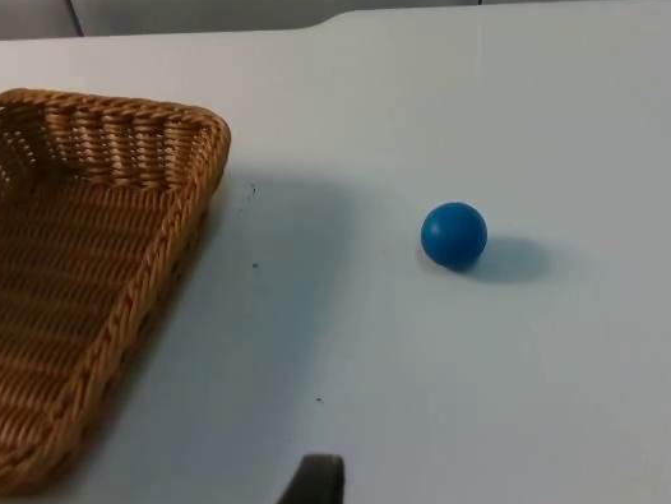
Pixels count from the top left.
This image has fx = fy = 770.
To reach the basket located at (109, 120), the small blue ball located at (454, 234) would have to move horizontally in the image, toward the left.
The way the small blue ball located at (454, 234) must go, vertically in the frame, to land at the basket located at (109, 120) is up.
